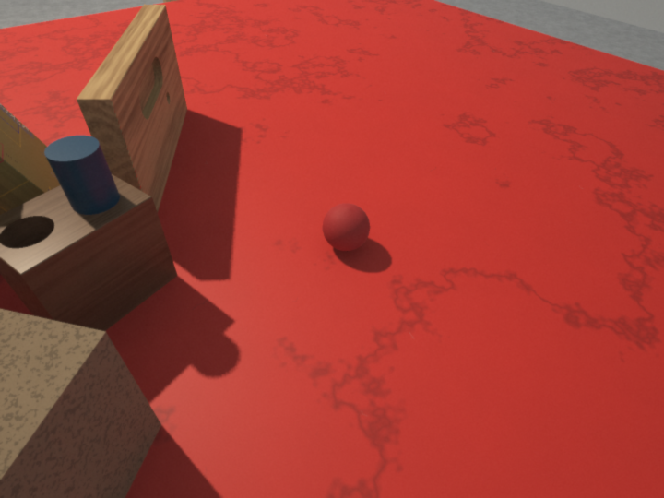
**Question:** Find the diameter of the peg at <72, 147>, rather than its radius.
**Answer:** About 28 mm

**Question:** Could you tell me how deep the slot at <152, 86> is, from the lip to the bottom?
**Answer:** About 8 mm

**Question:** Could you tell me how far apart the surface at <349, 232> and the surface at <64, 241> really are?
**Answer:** About 189 mm

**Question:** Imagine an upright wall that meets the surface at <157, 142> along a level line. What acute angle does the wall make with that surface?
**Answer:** About 0°

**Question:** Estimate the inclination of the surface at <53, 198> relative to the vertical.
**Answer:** About 90°

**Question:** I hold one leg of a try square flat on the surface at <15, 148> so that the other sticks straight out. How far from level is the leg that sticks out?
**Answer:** About 21°

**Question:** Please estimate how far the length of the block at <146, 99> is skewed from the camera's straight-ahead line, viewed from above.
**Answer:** About 9°

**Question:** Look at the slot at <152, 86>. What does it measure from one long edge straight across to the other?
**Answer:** About 28 mm

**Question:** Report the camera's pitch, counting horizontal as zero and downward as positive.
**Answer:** About 45°

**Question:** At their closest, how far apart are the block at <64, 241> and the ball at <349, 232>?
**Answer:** About 119 mm

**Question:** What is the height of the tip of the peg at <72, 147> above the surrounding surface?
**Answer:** About 38 mm

